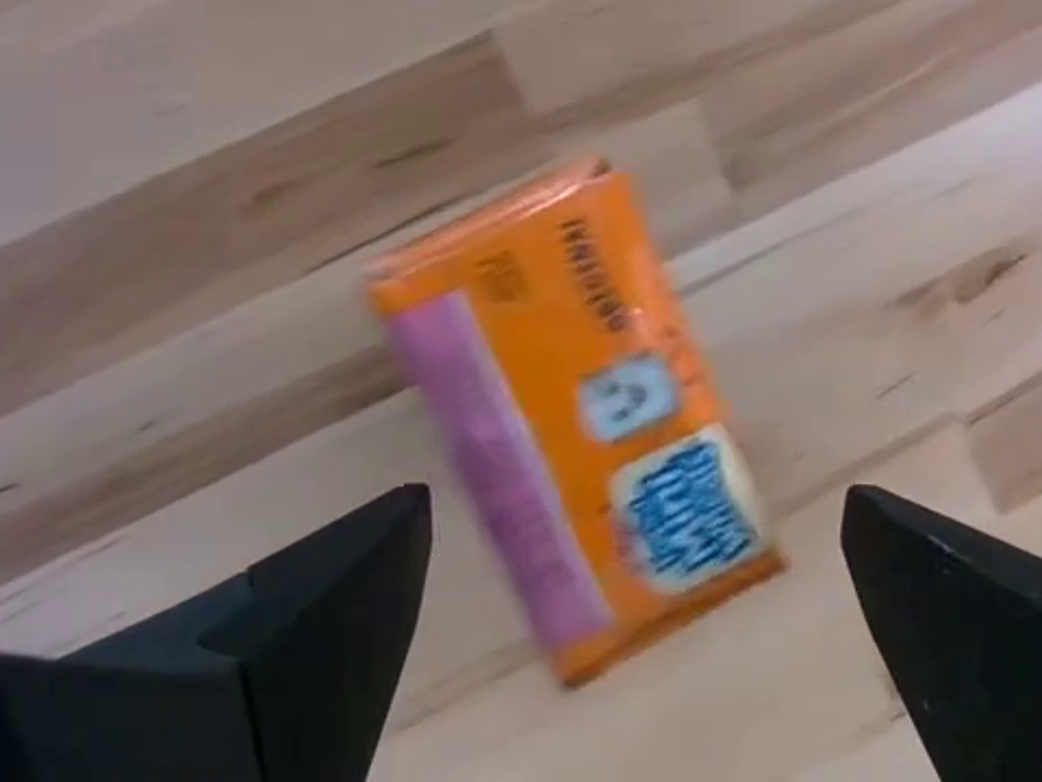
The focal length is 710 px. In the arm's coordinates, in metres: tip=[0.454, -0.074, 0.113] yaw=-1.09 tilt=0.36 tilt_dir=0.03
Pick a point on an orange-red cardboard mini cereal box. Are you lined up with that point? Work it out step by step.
Orange-red cardboard mini cereal box: pixel (578, 413)
Spot straight below the gripper: (647, 519)
Error right in the image ~ -0.011 m
Error up in the image ~ 0.016 m
Image right, in the arm's axes = (cos(yaw), sin(yaw)) = (cos(-1.09), sin(-1.09)) = (0.462, -0.887)
Image up, in the arm's axes = (-sin(yaw), cos(yaw)) = (0.887, 0.462)
Move = error right * image right + error up * image up = -0.011 * (0.462, -0.887) + 0.016 * (0.887, 0.462) = (0.009, 0.017) m
Goal = tip + move = (0.454, -0.074) + (0.009, 0.017) = (0.463, -0.057) m
Length of the move = sqrt(0.009**2 + 0.017**2) = 0.019 m
Lined up (within 0.02 m)? 0.019 < 0.02, so yes
